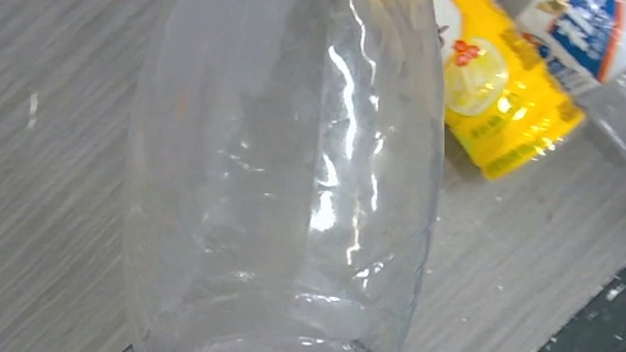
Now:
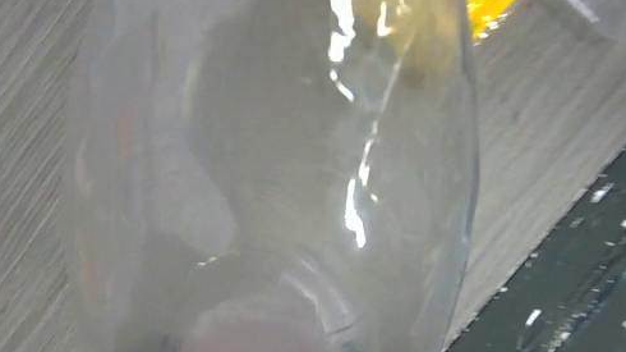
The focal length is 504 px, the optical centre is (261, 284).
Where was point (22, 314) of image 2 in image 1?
[87, 337]
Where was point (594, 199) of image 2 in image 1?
[609, 296]
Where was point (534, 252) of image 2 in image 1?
[554, 337]
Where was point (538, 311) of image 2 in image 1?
out of view
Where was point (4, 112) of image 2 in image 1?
[103, 150]
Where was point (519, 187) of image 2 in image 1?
[546, 278]
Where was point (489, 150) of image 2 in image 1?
[525, 243]
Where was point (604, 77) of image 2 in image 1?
[625, 194]
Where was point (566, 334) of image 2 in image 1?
out of view
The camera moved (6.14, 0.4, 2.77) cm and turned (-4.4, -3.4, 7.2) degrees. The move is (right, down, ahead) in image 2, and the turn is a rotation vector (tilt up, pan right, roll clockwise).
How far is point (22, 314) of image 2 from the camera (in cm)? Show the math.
In image 1: (87, 337)
Lens distortion: small
Corrected for the turn = (87, 337) rotated by (4.4, 3.4, -7.2) degrees = (126, 317)
Parallax in x = 126 − 22 = 104 px
Pixels from centre = 126 − 261 = -135 px
Depth = (focal length × move right − pixels from centre × move ahead) ÷ parallax = (504 × 6.14 − (-135) × 2.77) ÷ 104 = (3094.56 − (-373.95)) ÷ 104 = 3468.51 ÷ 104 = 33.4 cm
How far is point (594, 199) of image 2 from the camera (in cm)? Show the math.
In image 1: (609, 296)
Lens distortion: small
Corrected for the turn = (609, 296) rotated by (4.4, 3.4, -7.2) degrees = (653, 209)
Parallax in x = 653 − 594 = 59 px
Pixels from centre = 653 − 261 = 392 px
Depth = (focal length × move right − pixels from centre × move ahead) ÷ parallax = (504 × 6.14 − 392 × 2.77) ÷ 59 = (3094.56 − 1085.84) ÷ 59 = 2008.72 ÷ 59 = 34.0 cm
